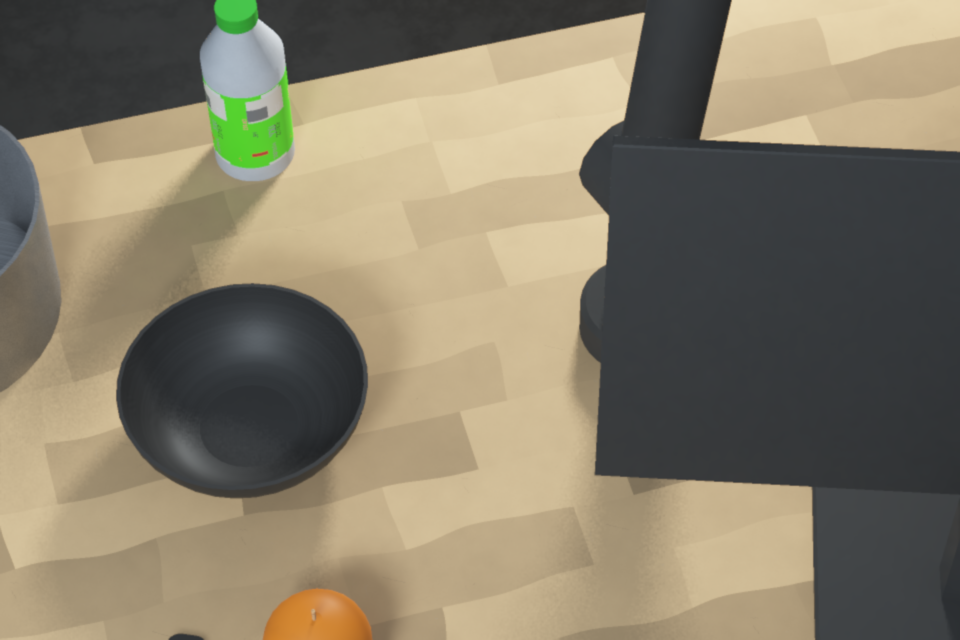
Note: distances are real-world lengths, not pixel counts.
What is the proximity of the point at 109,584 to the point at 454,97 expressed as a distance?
490 mm

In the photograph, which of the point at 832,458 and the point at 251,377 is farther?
the point at 251,377

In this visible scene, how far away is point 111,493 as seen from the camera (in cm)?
157.3

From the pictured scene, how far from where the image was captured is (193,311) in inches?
63.40

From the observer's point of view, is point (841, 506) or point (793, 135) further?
point (793, 135)

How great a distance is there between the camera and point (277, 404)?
1.611 meters

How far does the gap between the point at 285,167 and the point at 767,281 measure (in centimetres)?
55.8

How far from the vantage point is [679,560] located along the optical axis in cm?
153.7

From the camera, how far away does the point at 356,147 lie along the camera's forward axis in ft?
5.767

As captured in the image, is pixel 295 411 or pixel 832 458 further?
pixel 295 411

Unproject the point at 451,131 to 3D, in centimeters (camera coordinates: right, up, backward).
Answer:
(-2.2, 14.5, -176.7)

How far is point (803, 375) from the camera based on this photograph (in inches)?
53.55

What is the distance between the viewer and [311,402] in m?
1.609

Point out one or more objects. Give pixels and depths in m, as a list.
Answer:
- bottle (247, 93): 1.660 m

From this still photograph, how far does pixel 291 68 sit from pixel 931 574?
1.667m

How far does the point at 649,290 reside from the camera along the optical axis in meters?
1.304

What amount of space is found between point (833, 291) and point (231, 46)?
543 millimetres

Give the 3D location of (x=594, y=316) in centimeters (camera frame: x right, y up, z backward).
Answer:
(8.1, 0.2, -161.5)
